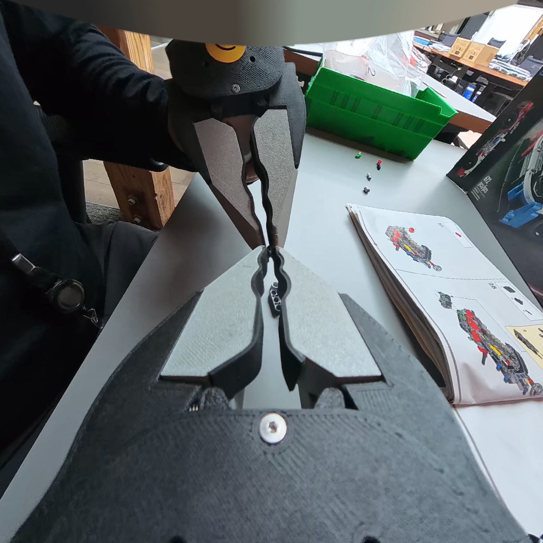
d(the spot at 275,227, the spot at 156,203) (millimeters): 1037
d(the spot at 296,540, the spot at 307,303) (millimeters): 63
d(the spot at 69,258, the spot at 105,357) (millimeters): 132
